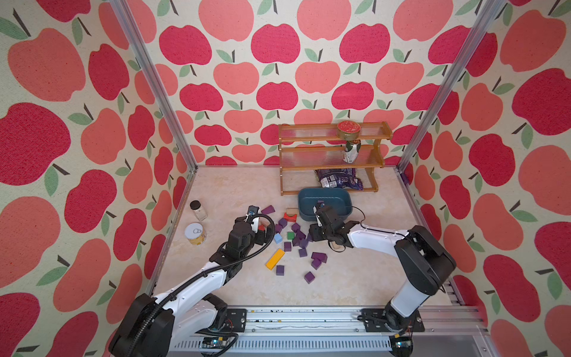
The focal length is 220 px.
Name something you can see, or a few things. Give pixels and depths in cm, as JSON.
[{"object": "red lidded tin can", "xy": [346, 130], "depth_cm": 91.1}, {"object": "purple snack bag", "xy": [328, 178], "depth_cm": 108.9}, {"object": "small green white bottle", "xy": [351, 149], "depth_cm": 96.3}, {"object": "glass jar black lid", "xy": [195, 205], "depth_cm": 94.3}, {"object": "wooden three-tier shelf", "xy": [345, 154], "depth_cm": 100.1}, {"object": "red arch block", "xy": [293, 219], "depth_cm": 99.6}]
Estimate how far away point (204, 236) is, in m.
0.942
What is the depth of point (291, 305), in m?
0.785
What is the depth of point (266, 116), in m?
1.049
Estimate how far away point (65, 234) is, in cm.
54.2
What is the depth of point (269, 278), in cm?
85.2
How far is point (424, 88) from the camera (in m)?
0.932
